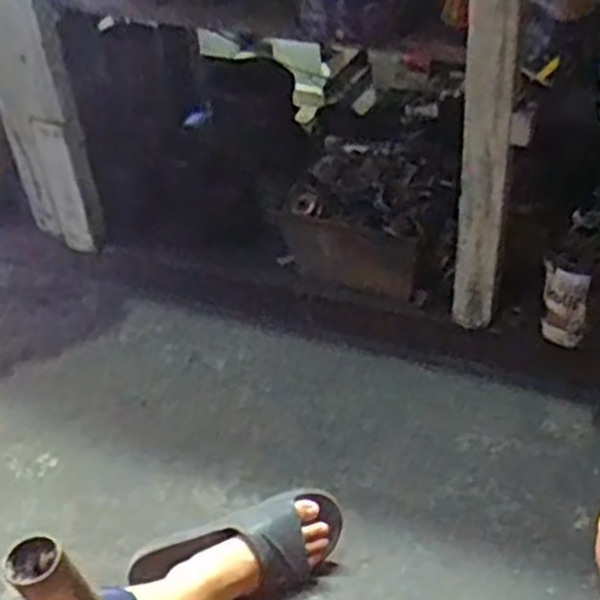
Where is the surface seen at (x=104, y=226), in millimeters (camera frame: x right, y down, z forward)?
(-356, -129, 1669)

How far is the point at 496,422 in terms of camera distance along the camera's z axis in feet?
4.28

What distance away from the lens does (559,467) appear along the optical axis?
1.23 metres

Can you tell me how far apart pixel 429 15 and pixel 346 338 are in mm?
532

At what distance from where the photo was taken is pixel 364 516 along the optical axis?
118.8 cm

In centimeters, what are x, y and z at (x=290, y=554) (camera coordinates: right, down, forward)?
(-1.3, 32.9, 106.4)

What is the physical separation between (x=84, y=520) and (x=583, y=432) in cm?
78.0

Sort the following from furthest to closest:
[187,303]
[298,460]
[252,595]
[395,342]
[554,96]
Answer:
1. [187,303]
2. [395,342]
3. [298,460]
4. [554,96]
5. [252,595]

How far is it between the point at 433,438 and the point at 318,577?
312 millimetres

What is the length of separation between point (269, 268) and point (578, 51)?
2.220 feet

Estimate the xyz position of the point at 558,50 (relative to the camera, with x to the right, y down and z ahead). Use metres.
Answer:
(0.355, -0.337, 1.178)

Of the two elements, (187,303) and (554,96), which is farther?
(187,303)

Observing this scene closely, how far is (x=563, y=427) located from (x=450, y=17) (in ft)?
2.15

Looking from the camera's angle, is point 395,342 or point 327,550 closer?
point 327,550

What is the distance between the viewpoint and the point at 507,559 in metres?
1.12

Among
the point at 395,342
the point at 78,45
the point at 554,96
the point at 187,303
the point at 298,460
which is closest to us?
the point at 554,96

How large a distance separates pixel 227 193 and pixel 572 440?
0.85 m

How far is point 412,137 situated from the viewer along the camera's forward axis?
1539 mm

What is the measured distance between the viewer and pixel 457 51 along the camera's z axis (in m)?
1.36

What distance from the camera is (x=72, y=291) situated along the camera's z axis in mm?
1679

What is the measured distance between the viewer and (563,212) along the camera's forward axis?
1.35 metres

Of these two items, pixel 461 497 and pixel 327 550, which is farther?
pixel 461 497

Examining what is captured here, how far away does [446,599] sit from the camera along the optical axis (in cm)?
107.6
